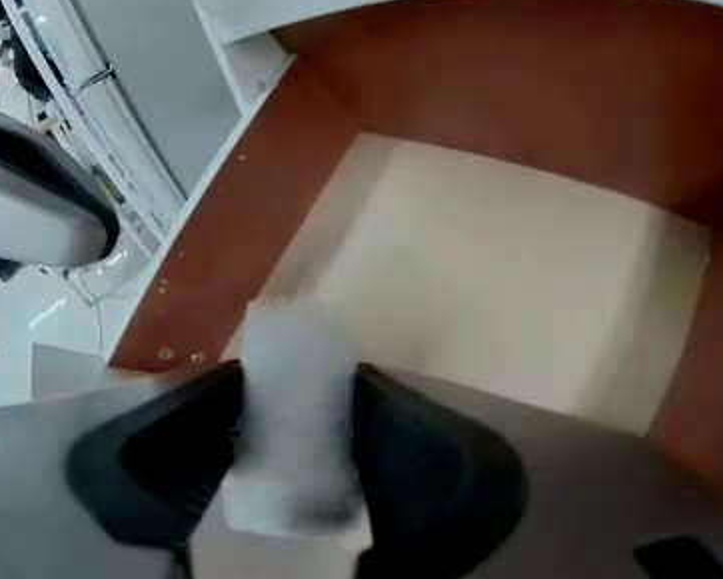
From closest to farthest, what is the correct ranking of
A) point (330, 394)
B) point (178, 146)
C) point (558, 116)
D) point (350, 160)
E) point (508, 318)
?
point (330, 394) < point (558, 116) < point (508, 318) < point (350, 160) < point (178, 146)

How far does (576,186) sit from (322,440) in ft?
0.62

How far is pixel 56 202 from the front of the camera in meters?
0.07

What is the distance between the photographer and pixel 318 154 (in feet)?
0.72

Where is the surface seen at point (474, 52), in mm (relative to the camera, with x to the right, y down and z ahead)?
(58, -105, 111)

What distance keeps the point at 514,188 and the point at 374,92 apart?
11.2cm

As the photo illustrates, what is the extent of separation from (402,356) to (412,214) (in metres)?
0.09

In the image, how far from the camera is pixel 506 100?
5.18 inches

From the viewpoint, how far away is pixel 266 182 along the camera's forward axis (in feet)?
0.65

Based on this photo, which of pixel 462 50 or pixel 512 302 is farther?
pixel 512 302

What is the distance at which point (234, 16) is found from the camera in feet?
0.36

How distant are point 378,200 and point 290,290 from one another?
0.10 m

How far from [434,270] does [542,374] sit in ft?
0.28

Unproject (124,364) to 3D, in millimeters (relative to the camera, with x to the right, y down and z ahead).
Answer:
(-173, 67, 187)

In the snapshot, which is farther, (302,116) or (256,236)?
(256,236)

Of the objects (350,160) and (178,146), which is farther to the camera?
(178,146)

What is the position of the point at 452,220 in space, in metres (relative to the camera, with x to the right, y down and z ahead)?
(0.060, -0.043, 0.193)

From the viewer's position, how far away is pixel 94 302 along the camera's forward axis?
92.5 centimetres

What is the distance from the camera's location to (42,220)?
68mm

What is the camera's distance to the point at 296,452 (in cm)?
9.5

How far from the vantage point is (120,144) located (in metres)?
0.39

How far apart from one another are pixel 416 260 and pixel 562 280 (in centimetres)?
8.7

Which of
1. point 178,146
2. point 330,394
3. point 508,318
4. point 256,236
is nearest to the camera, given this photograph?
point 330,394
